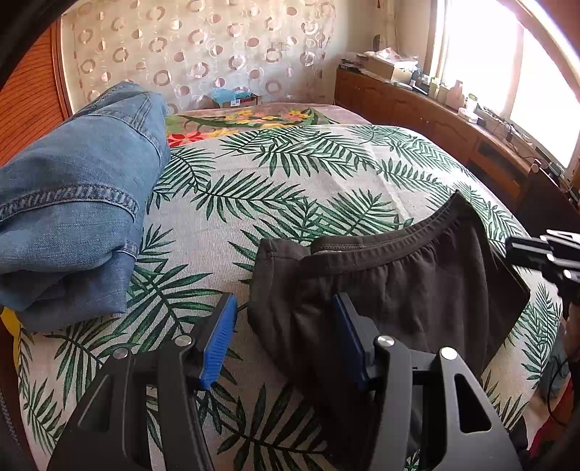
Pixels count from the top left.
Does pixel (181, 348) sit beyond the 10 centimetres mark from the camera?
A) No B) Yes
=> A) No
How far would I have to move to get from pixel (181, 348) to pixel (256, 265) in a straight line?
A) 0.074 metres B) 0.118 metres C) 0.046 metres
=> A) 0.074 metres
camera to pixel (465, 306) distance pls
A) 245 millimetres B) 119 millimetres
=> B) 119 millimetres
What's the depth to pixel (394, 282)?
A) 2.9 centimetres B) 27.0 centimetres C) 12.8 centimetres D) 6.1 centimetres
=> C) 12.8 centimetres
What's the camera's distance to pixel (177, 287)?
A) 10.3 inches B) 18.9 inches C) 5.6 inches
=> C) 5.6 inches
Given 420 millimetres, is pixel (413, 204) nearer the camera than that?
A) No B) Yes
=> B) Yes
